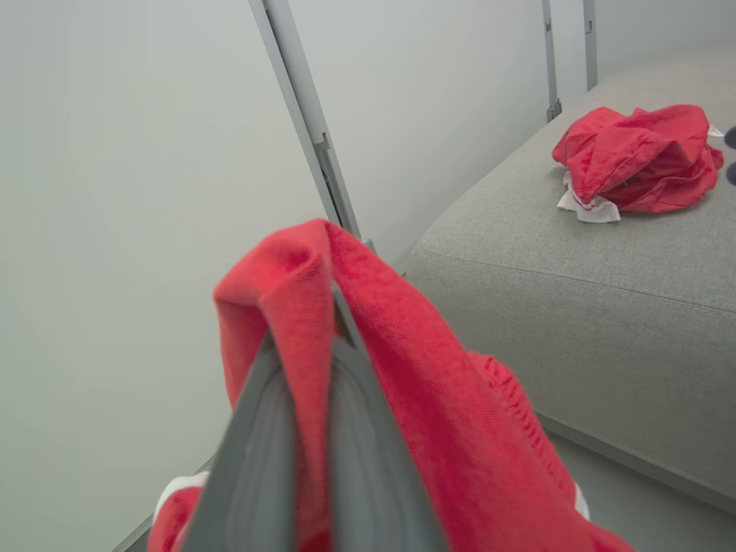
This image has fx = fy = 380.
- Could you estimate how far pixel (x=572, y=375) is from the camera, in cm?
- Roughly 47.2 centimetres.
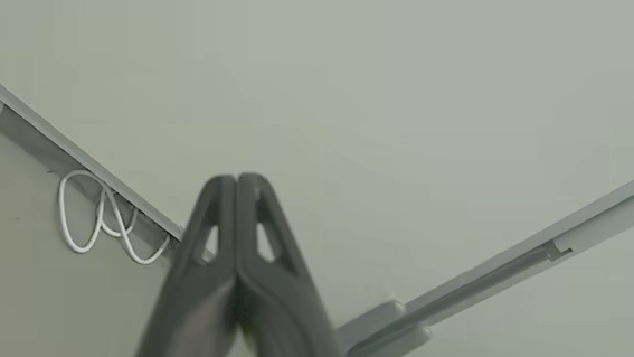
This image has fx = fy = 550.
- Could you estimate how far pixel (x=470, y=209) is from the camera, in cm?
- Roughly 84.4 centimetres.
